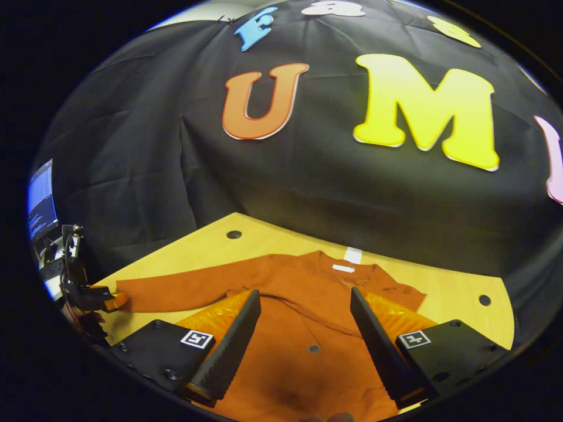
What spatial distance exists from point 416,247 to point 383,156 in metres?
0.304

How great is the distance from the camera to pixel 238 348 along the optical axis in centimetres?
8.0

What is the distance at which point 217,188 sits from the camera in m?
0.724

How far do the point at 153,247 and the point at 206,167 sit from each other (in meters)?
0.564

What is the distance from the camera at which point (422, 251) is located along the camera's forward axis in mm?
416

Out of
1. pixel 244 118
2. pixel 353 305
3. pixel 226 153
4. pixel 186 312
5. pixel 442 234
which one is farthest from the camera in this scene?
pixel 226 153

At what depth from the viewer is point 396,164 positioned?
0.359 metres

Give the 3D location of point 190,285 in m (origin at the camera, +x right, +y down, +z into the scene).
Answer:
(-0.222, 0.193, 0.374)

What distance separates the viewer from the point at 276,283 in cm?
38.8

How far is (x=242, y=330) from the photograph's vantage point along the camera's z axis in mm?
94

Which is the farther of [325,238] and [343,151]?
[325,238]

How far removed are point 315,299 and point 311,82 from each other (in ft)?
1.991

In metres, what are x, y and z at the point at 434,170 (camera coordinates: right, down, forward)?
(0.339, -0.109, 0.310)

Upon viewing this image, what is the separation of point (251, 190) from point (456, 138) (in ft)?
2.089

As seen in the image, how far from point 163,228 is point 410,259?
3.517 feet

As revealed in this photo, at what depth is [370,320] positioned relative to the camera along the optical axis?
8.7 centimetres

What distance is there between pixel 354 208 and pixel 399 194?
12.7cm

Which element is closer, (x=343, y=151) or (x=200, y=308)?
(x=200, y=308)

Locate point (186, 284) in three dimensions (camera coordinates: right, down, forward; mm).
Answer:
(-233, 192, 373)

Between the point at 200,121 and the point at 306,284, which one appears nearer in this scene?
the point at 306,284

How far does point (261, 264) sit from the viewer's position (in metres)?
0.471

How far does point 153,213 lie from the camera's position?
2.616ft

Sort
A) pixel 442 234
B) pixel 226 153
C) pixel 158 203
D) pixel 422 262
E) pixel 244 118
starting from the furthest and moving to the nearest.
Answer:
pixel 158 203, pixel 226 153, pixel 244 118, pixel 422 262, pixel 442 234
